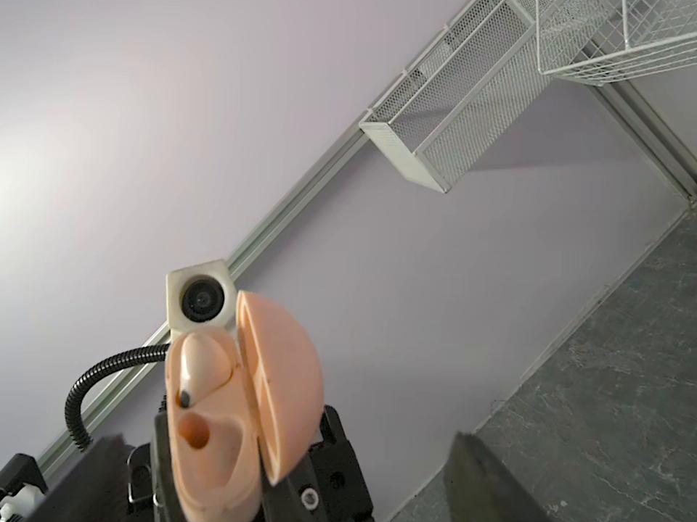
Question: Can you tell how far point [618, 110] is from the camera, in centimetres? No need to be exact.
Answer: 72 centimetres

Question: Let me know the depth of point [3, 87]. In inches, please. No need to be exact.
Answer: 24 inches

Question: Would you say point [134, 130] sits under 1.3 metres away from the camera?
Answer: yes

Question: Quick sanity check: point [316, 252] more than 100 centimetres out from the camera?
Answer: no

